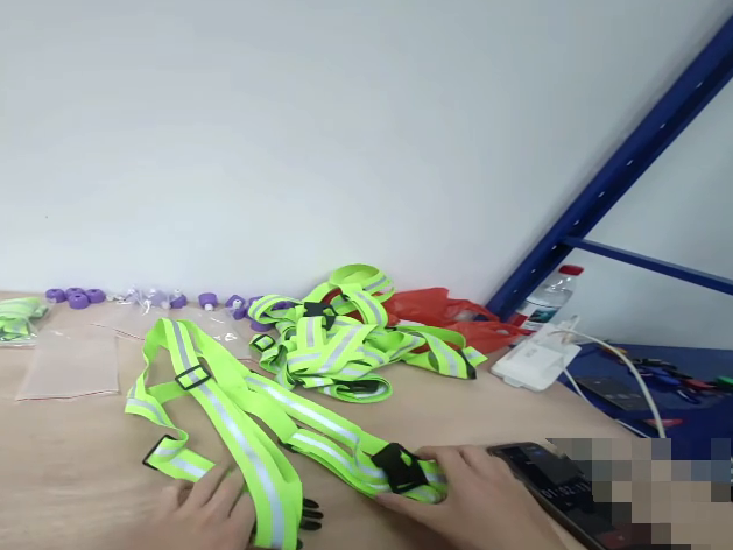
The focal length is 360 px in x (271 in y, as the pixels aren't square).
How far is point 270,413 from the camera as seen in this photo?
424 millimetres

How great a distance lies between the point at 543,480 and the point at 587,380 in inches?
17.35

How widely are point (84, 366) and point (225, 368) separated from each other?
0.206 metres

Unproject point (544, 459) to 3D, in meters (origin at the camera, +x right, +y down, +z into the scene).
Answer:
(0.200, 0.299, 0.538)

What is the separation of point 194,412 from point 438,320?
22.72 inches

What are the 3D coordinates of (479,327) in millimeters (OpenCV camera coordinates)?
(184, 133, 807)

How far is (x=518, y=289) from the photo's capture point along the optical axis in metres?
0.947

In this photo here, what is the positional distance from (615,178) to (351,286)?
454 mm

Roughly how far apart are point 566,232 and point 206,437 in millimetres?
778

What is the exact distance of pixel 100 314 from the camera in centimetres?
53.0

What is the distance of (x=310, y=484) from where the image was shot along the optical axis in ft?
1.191

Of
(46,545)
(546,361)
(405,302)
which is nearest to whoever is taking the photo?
(46,545)

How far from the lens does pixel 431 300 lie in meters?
0.862

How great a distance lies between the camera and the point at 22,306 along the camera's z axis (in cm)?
45.0

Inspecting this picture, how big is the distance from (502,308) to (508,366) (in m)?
0.251

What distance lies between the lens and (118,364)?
42.5 centimetres

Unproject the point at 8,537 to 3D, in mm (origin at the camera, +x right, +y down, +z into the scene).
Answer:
(-277, 294, 174)

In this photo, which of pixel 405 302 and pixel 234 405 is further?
pixel 405 302

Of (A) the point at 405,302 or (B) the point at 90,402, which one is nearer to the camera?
(B) the point at 90,402

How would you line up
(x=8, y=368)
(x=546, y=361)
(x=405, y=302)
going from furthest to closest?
(x=405, y=302) → (x=546, y=361) → (x=8, y=368)

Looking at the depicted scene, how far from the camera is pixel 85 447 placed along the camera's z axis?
0.278m

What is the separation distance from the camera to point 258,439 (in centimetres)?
36.8

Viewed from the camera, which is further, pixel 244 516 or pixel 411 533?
pixel 411 533
